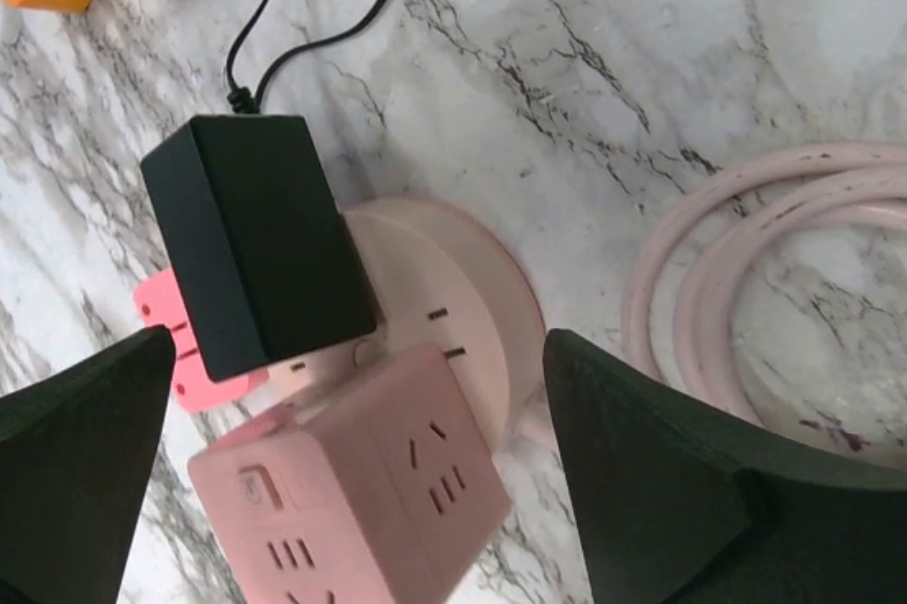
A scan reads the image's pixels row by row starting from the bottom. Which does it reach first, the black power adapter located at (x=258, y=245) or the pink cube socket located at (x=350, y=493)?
The pink cube socket.
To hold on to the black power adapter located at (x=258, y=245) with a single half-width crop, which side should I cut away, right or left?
Right.
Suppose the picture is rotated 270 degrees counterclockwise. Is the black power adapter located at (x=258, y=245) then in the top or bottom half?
Top.
